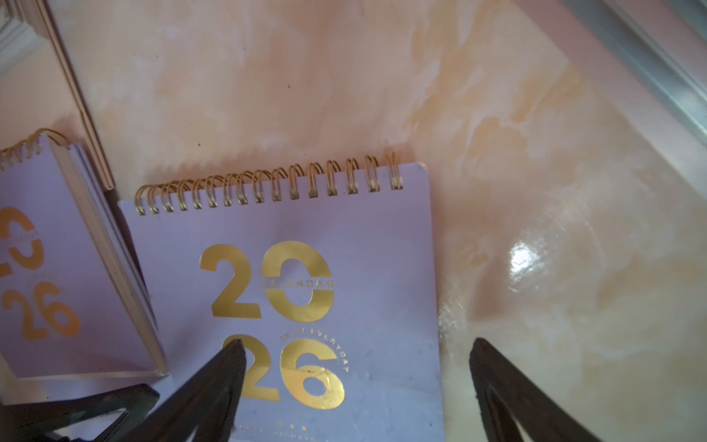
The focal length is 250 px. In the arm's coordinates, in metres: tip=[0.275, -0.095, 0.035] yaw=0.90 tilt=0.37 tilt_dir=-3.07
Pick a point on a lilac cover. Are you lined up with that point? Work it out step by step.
Lilac cover: at (369, 232)
Going straight down, the gripper lands at: (367, 324)
Offset right in the image ~ 0.001 m
Offset up in the image ~ 0.040 m
Image right, in the arm's axes = (cos(yaw), sin(yaw)) = (cos(0.90), sin(0.90)) = (0.622, 0.783)
Image up, in the arm's axes = (-sin(yaw), cos(yaw)) = (-0.783, 0.622)
Move = offset right * image right + offset up * image up = 0.001 * (0.622, 0.783) + 0.040 * (-0.783, 0.622) = (-0.031, 0.026) m
Goal = tip + move = (0.275, -0.095) + (-0.031, 0.026) = (0.244, -0.069) m
Length of the move = sqrt((-0.031)**2 + 0.026**2) = 0.040 m
Lined up (within 0.02 m)? 0.040 >= 0.02, so no
